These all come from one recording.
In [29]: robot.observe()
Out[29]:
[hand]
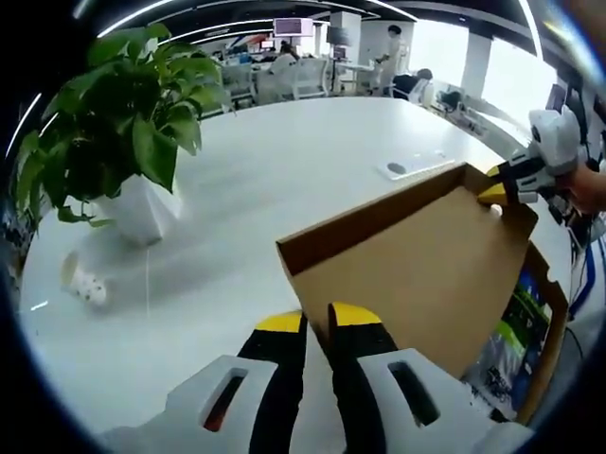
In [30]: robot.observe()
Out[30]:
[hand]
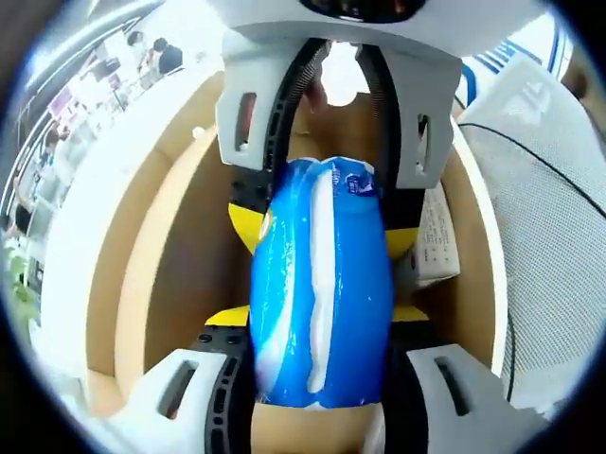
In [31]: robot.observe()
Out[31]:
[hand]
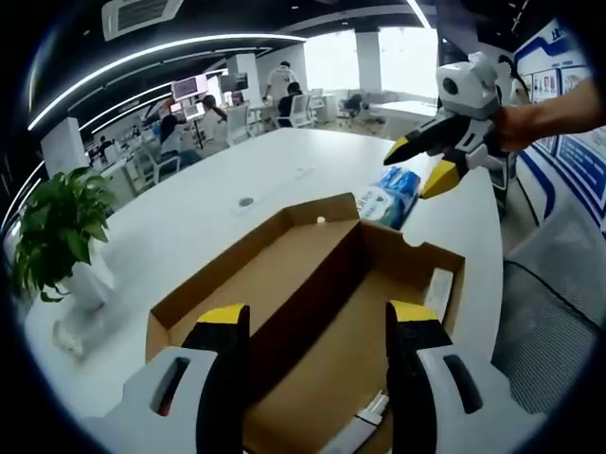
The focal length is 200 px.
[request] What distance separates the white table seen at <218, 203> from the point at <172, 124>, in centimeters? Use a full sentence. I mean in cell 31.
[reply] The distance of the white table seen at <218, 203> from the point at <172, 124> is about 226.9 centimeters.
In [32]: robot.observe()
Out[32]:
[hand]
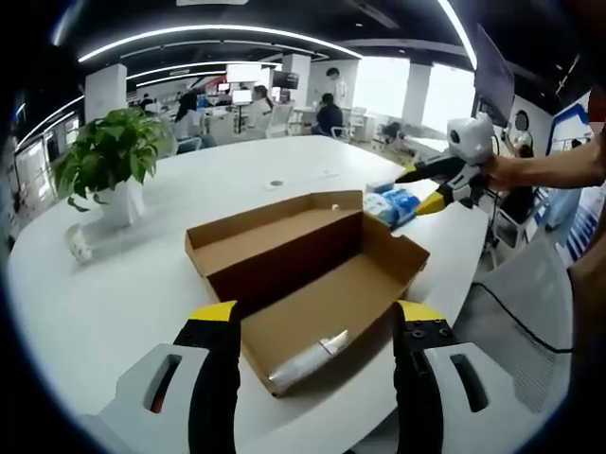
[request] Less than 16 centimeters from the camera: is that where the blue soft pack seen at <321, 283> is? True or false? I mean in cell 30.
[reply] True
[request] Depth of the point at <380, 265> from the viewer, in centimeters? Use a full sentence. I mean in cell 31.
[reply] The z-distance from the camera to the point at <380, 265> is 28.1 centimeters.
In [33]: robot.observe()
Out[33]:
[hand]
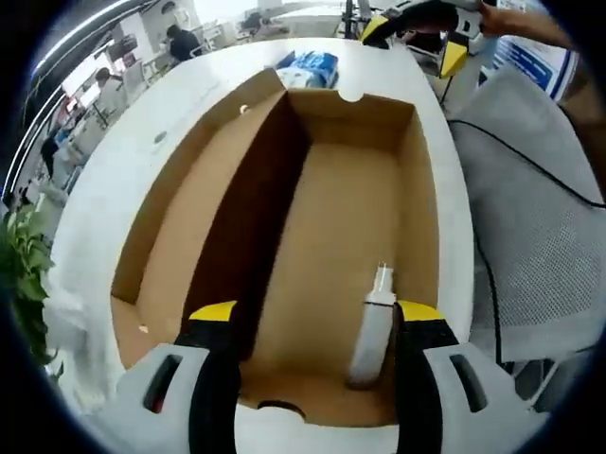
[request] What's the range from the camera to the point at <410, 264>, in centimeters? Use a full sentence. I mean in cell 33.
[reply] The camera's distance to the point at <410, 264> comes out to 15.2 centimeters.
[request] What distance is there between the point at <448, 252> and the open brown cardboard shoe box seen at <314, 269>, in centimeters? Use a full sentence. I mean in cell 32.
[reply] In the real scene, the point at <448, 252> and the open brown cardboard shoe box seen at <314, 269> are separated by 35.4 centimeters, point to point.
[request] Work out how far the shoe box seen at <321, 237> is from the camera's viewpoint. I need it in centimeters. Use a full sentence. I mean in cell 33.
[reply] From the lens, the shoe box seen at <321, 237> is about 21.3 centimeters away.
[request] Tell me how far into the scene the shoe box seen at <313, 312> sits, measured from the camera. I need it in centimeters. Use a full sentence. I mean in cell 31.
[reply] From the lens, the shoe box seen at <313, 312> is about 21.7 centimeters away.
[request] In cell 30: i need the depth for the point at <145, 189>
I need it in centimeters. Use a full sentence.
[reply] The distance between the lens and the point at <145, 189> is 17.2 centimeters.
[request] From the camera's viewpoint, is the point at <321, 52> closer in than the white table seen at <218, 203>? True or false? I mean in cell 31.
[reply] False
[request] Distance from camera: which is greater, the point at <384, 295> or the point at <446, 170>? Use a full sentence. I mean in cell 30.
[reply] Comparing the point at <446, 170> and the point at <384, 295>, the more distant object is the point at <446, 170>.
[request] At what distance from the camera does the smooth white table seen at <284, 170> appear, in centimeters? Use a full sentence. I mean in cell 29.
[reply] The estimated depth of the smooth white table seen at <284, 170> from the camera is 37.5 centimeters.
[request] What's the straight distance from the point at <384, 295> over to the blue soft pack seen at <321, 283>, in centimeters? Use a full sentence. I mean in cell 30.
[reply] The distance of the point at <384, 295> from the blue soft pack seen at <321, 283> is about 2.8 centimeters.
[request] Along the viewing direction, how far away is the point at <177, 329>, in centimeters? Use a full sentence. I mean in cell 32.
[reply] Seen from the camera, the point at <177, 329> lies at a depth of 21.5 centimeters.
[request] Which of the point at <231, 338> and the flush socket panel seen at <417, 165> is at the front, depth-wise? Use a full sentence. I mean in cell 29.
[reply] Looking at the point at <231, 338> and the flush socket panel seen at <417, 165>, what sits nearer the lens is the point at <231, 338>.
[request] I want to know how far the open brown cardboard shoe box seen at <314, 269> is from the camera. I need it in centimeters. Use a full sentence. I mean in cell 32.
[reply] The open brown cardboard shoe box seen at <314, 269> lies at roughly 34.4 centimeters from the camera.
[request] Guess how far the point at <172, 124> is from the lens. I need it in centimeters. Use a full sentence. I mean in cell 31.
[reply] The point at <172, 124> appears at a camera distance of 183.6 centimeters.
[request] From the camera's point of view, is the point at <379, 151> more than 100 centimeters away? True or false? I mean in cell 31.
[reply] False
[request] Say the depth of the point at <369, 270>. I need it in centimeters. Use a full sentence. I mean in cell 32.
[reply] The distance from the camera to the point at <369, 270> is 35.7 centimeters.
